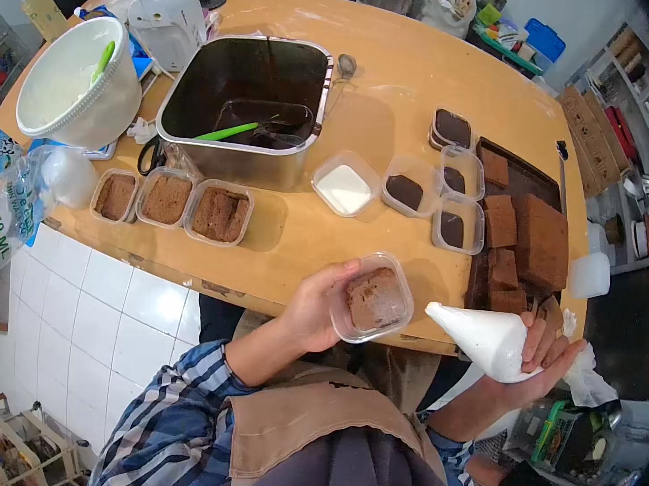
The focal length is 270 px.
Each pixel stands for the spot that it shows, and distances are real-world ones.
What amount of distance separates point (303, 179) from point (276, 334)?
0.690ft

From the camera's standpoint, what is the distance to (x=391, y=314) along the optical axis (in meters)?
0.264

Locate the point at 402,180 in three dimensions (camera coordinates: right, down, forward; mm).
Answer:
(117, -92, 387)

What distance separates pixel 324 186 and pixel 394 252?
13.0 centimetres

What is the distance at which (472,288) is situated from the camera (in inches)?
13.68

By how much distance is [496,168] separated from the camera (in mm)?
401

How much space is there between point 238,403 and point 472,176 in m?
0.463

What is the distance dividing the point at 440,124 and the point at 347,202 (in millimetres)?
198

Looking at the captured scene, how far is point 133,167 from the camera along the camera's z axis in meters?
0.335

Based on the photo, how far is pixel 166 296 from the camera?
3.231ft

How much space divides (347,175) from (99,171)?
0.410 m

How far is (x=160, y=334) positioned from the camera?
0.947 m

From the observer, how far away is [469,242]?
0.381 meters

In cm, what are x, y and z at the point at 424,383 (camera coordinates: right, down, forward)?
(21.8, 29.3, 49.3)

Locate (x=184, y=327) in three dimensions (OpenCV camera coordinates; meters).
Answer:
(-0.559, 0.350, 0.969)

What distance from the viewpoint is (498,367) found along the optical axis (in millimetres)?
182

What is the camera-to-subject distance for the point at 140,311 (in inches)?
37.40
